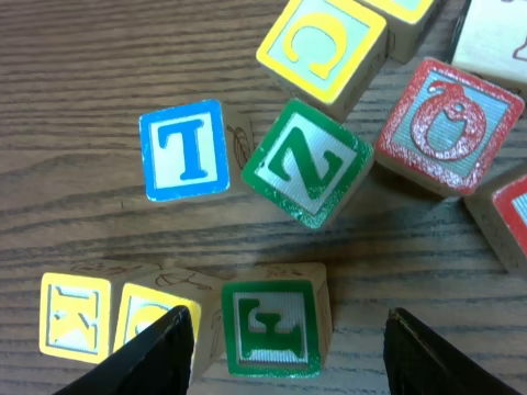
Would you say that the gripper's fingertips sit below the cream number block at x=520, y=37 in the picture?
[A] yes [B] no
[A] yes
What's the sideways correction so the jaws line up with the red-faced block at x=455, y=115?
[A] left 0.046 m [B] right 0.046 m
[B] right 0.046 m
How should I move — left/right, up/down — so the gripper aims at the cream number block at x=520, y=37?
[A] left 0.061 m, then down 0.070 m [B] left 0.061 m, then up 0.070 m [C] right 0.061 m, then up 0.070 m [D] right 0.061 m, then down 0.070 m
[C] right 0.061 m, then up 0.070 m
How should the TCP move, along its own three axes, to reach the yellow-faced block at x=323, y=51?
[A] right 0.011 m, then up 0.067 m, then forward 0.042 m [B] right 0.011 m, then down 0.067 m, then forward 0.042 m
[A] right 0.011 m, then up 0.067 m, then forward 0.042 m
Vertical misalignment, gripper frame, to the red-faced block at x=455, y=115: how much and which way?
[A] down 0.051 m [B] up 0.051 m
[B] up 0.051 m
